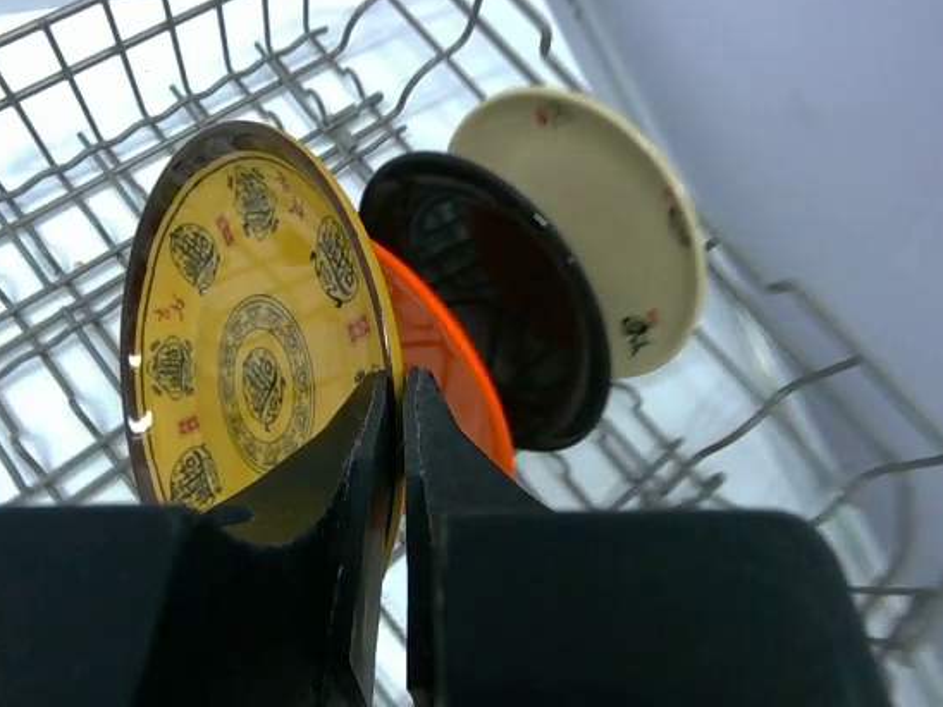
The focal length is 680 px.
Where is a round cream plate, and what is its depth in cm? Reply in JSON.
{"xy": [575, 157], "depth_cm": 29.7}
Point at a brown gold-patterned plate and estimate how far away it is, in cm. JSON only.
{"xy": [257, 315], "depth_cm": 20.3}
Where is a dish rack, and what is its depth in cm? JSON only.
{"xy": [9, 195], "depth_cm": 35.6}
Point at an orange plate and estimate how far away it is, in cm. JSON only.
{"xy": [437, 344], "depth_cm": 22.8}
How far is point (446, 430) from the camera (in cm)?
10.7
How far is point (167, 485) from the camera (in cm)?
22.9
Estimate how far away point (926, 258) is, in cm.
33.3
